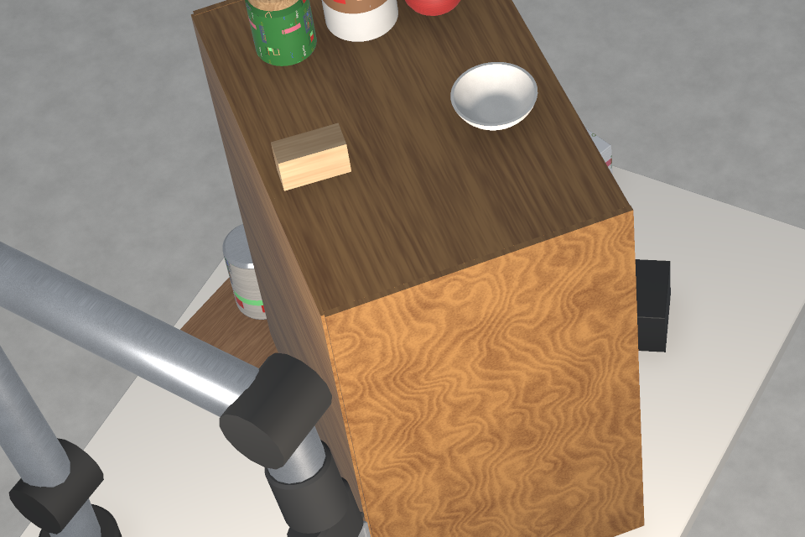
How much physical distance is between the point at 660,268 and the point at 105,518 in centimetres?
72.2

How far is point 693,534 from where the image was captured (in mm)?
3331

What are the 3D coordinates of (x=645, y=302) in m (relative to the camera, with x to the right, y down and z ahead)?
(0.289, 0.040, 2.617)

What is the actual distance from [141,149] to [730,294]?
1543 millimetres

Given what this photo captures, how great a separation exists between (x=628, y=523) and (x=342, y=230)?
1.966ft

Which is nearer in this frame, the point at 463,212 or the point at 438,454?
the point at 463,212

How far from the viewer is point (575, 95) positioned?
392.1cm

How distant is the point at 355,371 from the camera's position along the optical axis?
6.910ft

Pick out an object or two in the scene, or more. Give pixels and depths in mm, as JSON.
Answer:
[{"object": "block", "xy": [311, 156], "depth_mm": 2108}]

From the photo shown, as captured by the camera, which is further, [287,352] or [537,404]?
[287,352]

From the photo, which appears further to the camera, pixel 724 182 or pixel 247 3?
pixel 724 182

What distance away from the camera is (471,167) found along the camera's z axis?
2.127 m

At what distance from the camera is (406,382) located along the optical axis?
84.53 inches

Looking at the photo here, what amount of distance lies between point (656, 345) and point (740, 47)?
4.691 feet

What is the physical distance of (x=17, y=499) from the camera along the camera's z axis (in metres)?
2.435

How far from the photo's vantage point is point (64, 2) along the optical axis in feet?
13.808

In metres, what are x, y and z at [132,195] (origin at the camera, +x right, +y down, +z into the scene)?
(-0.475, -0.129, 3.882)

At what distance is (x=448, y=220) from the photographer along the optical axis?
2089 mm
